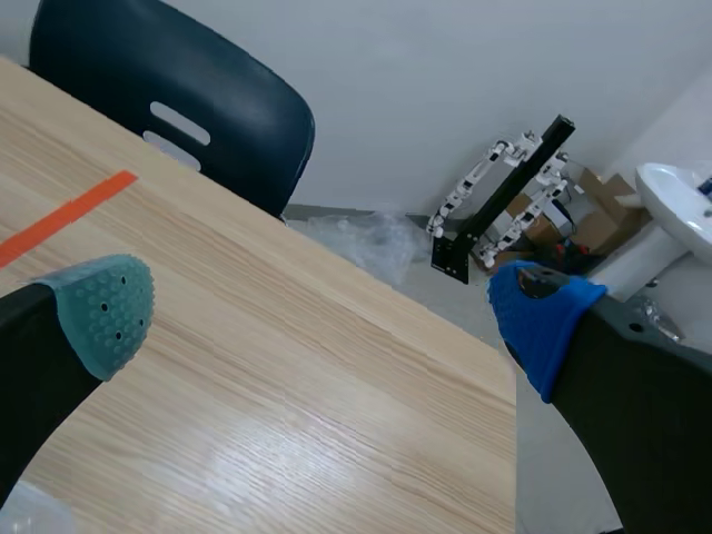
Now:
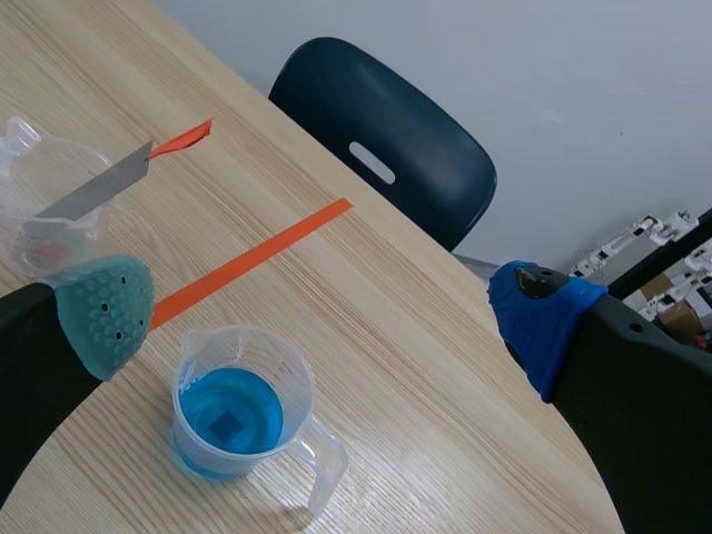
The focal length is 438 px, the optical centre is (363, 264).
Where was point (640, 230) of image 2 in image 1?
[495, 155]
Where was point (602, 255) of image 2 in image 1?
[467, 184]
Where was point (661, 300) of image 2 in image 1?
[523, 218]
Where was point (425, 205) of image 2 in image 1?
[246, 163]
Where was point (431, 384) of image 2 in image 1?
[246, 368]
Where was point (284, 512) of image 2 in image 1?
out of view
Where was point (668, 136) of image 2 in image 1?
[504, 59]
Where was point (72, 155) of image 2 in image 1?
out of view
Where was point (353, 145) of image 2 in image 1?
[153, 105]
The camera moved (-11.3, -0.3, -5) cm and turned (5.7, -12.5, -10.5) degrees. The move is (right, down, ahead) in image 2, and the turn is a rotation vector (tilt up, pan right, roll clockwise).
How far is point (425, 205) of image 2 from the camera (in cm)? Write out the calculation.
In image 1: (246, 163)
Lens distortion: small
Without the rotation = (246, 163) rotated by (-5.7, 12.5, 10.5) degrees = (360, 200)
Parallax in x = 360 - 425 = -65 px
Pixels from centre = 360 - 363 = -3 px
Depth = (focal length · move right - pixels from centre · move ahead) / parallax = (438 · (-11.3) - (-3) · (-5)) / (-65) = (-4949.4 - 15) / (-65) = -4964.4 / (-65) = 76.4 cm
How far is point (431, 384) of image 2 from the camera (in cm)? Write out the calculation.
In image 1: (246, 368)
Lens distortion: small
Without the rotation = (246, 368) rotated by (-5.7, 12.5, 10.5) degrees = (322, 396)
Parallax in x = 322 - 431 = -109 px
Pixels from centre = 322 - 363 = -41 px
Depth = (focal length · move right - pixels from centre · move ahead) / parallax = (438 · (-11.3) - (-41) · (-5)) / (-109) = (-4949.4 - 205) / (-109) = -5154.4 / (-109) = 47.3 cm
